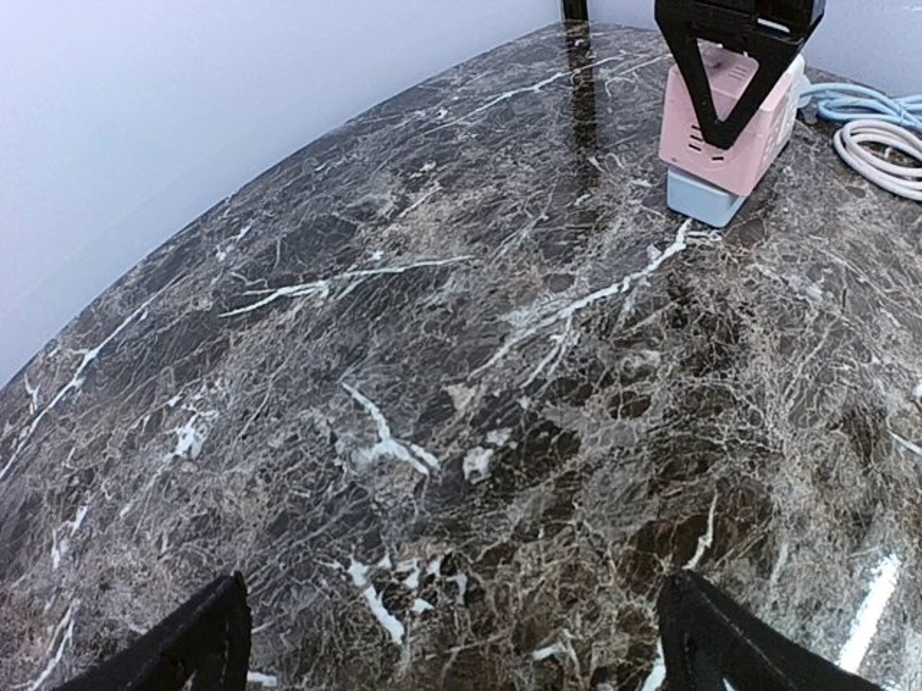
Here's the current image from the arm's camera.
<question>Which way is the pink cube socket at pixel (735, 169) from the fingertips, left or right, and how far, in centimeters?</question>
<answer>Close to 15.2cm right.</answer>
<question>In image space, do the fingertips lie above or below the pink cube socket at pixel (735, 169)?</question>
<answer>The fingertips appear below the pink cube socket at pixel (735, 169) in the shot.</answer>
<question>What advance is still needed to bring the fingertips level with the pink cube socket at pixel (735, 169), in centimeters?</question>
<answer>About 18.5cm, forward only.</answer>
